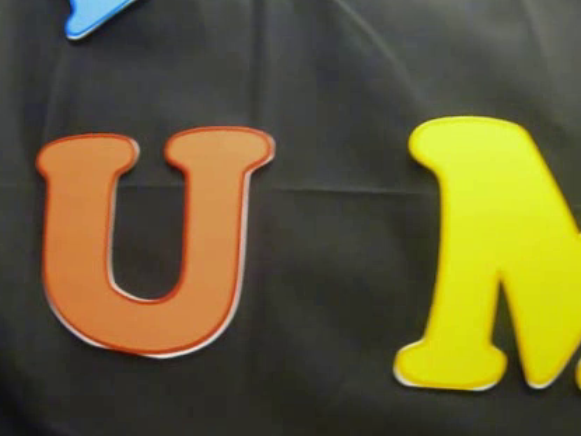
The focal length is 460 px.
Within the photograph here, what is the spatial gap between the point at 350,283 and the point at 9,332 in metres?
0.44

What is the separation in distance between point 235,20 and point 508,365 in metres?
0.50

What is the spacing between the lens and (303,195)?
0.43 m

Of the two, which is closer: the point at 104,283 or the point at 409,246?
the point at 409,246

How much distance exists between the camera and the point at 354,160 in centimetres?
42.9

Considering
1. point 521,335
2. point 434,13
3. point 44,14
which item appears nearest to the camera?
point 521,335

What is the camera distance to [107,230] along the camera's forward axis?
0.48m

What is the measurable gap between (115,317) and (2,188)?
267mm

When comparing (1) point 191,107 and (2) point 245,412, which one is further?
(1) point 191,107

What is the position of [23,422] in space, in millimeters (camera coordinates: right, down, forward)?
(-364, 317, 477)

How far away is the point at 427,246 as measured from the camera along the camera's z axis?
1.323 ft

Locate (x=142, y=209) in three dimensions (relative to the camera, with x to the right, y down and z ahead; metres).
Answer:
(-0.161, -0.013, 0.472)

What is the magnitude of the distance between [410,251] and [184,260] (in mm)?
229

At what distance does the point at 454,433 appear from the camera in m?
0.37

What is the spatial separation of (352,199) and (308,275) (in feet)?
0.30

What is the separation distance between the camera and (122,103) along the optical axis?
0.50 metres

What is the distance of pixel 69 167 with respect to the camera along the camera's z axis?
49.9 centimetres

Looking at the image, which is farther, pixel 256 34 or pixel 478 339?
pixel 256 34

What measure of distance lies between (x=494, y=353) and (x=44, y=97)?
640 mm

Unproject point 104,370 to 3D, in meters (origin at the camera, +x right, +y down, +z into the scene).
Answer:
(-0.213, 0.199, 0.457)

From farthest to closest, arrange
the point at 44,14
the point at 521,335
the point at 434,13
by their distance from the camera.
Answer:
the point at 44,14
the point at 434,13
the point at 521,335

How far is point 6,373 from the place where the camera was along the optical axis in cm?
48.6

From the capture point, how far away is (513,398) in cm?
36.3
